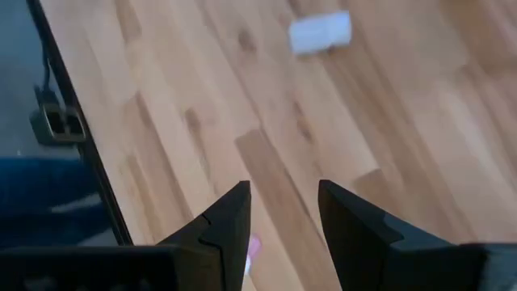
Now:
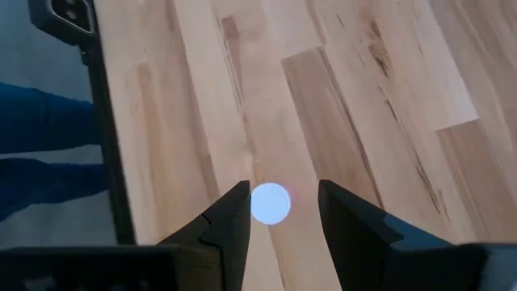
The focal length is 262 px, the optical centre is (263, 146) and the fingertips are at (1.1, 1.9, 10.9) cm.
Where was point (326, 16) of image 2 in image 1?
[261, 102]
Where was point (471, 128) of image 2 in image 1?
[375, 175]
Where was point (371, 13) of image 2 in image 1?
[295, 95]
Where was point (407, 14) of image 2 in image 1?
[319, 95]
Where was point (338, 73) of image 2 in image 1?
[277, 146]
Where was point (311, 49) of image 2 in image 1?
[254, 129]
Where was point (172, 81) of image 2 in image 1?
[155, 165]
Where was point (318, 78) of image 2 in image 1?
[263, 151]
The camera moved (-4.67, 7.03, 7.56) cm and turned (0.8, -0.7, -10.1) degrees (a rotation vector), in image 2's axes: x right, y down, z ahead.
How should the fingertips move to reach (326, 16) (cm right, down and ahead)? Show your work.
Match in image 1: (261, 102)
Lens distortion: small
With the camera's turn undone = (261, 102) rotated by (-0.8, 0.7, 10.1) degrees = (272, 106)
Parallax in y = 106 - 16 = 90 px
Pixels from centre = 106 - 146 = -40 px
Depth = (focal length × move down - pixels from centre × move ahead) / parallax = (262 × 7.03 - (-40) × 7.56) / 90 = (1841.86 - (-302.4)) / 90 = 2144.26 / 90 = 23.8 cm
Right of the camera = (x - centre x) × depth / focal length = (326 - 263) × 23.8 / 262 = 5.7 cm
Down from the camera = (y - centre y) × depth / focal length = (16 - 146) × 23.8 / 262 = -11.8 cm
From the fingertips = (right, down, depth) - fingertips = (5.7, -11.8, 23.8) - (1.1, 1.9, 10.9) = (4.6, -13.7, 12.9) cm
Between the fingers? no
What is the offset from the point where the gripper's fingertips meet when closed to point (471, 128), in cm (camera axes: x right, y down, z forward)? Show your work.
Match in image 1: (375, 175)
Lens distortion: small
With the camera's turn undone = (375, 175) rotated by (-0.8, 0.7, 10.1) degrees = (372, 198)
Parallax in x = 372 - 471 = -99 px
Pixels from centre = 372 - 263 = 109 px
Depth = (focal length × move right - pixels from centre × move ahead) / parallax = (262 × (-4.67) - 109 × 7.56) / (-99) = (-1223.54 - 824.04) / (-99) = -2047.58 / (-99) = 20.7 cm
Right of the camera = (x - centre x) × depth / focal length = (471 - 263) × 20.7 / 262 = 16.4 cm
Down from the camera = (y - centre y) × depth / focal length = (128 - 146) × 20.7 / 262 = -1.4 cm
From the fingertips = (right, down, depth) - fingertips = (16.4, -1.4, 20.7) - (1.1, 1.9, 10.9) = (15.3, -3.3, 9.8) cm
Between the fingers? no
